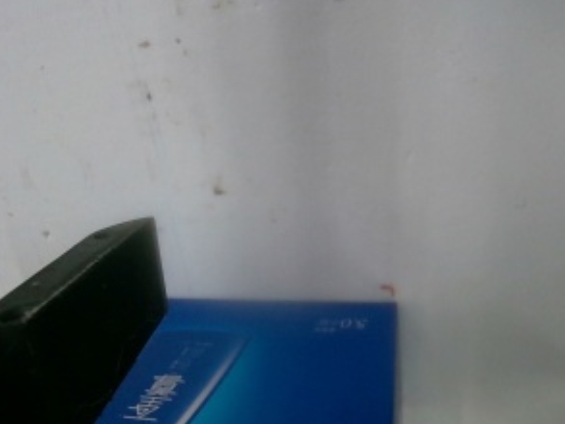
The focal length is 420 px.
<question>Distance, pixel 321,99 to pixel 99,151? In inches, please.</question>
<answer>6.4 inches</answer>
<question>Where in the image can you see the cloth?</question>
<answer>I can't find the cloth in this picture.</answer>
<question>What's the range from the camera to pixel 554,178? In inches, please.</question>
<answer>9.3 inches</answer>
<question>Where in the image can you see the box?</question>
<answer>272,372</answer>
